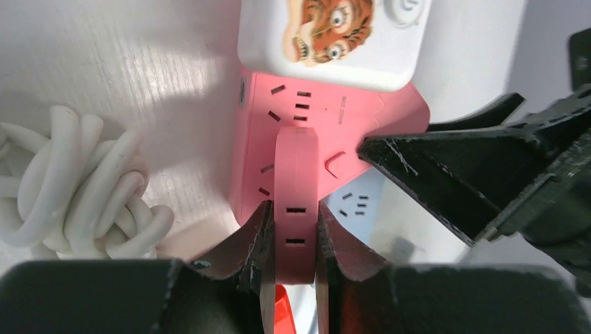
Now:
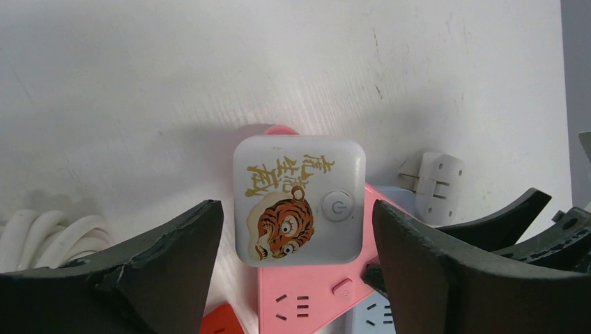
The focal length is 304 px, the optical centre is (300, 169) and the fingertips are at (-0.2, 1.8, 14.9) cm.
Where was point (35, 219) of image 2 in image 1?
[79, 121]
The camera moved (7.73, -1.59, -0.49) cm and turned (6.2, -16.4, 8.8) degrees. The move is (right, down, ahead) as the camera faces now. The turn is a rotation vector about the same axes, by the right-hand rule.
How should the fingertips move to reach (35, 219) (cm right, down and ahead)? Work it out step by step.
In image 1: (79, 121)
Lens distortion: small
Without the rotation = (79, 121) rotated by (-6.2, 16.4, -8.8) degrees = (191, 182)
Disparity in x = 191 - 35 = 156 px
Pixels from centre = 191 - 300 = -109 px
Depth = (focal length × move right - pixels from centre × move ahead) / disparity = (304 × 7.73 - (-109) × (-0.49)) / 156 = (2349.92 - 53.41) / 156 = 2296.51 / 156 = 14.7 cm
Right of the camera ≈ -13.0 cm
Down from the camera ≈ 2.4 cm
From the fingertips = (right, down, depth) - fingertips = (-13.0, 2.4, 14.7) - (-0.2, 1.8, 14.9) = (-12.8, 0.6, -0.2) cm
Would the fingertips close on that exact spot? no
